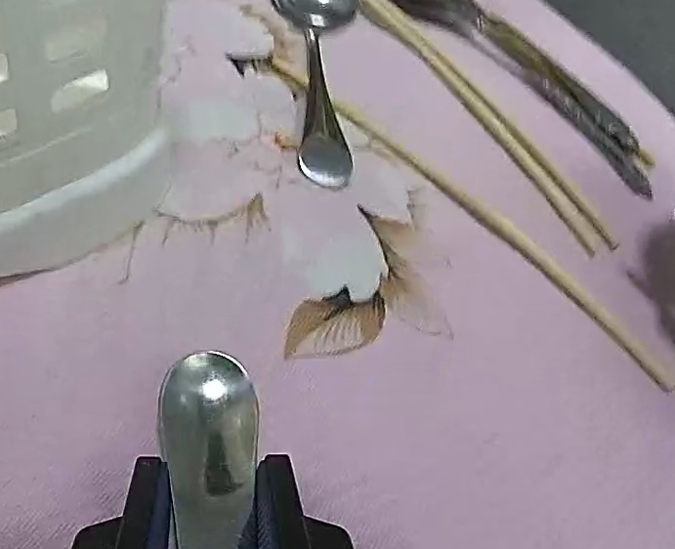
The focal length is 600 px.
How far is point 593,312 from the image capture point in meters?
0.20

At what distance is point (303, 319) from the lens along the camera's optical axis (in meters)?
0.16

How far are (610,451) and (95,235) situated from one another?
16.8 cm

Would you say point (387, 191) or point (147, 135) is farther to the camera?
point (387, 191)

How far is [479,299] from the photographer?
19.1 centimetres

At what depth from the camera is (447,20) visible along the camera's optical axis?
0.30 metres

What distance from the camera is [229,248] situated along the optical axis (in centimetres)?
17.2

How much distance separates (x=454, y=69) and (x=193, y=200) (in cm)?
15.3

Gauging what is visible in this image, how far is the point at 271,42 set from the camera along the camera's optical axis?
24.7cm

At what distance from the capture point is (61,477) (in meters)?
0.12

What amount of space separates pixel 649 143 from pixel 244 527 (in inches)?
11.13

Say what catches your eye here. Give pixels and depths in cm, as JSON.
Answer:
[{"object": "knife handle", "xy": [212, 435], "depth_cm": 12.6}]

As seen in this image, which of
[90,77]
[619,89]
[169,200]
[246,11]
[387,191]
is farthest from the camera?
[619,89]

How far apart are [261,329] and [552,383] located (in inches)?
3.67

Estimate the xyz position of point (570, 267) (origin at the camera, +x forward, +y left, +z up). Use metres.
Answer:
(0.216, -0.089, 0.004)

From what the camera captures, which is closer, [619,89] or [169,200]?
[169,200]

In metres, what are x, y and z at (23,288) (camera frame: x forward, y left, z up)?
(0.145, 0.083, -0.003)

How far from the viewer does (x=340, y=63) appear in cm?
25.4
